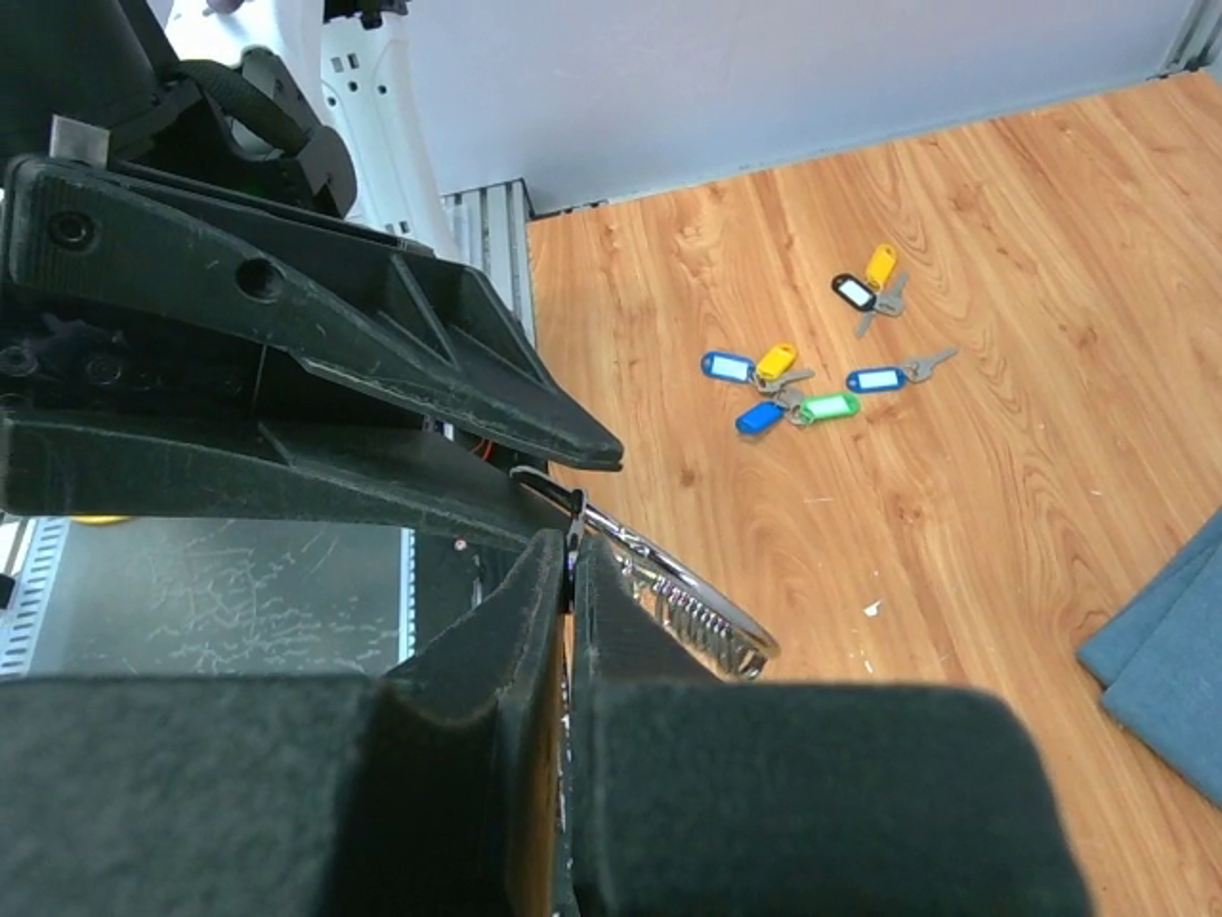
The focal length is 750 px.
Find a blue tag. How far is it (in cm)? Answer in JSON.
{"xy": [766, 415], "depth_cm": 62.0}
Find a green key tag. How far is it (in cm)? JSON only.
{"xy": [816, 409], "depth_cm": 61.7}
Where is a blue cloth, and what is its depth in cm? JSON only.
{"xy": [1156, 658], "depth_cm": 46.9}
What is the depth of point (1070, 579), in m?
0.52
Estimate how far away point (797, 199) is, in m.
0.75
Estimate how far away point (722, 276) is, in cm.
71.9
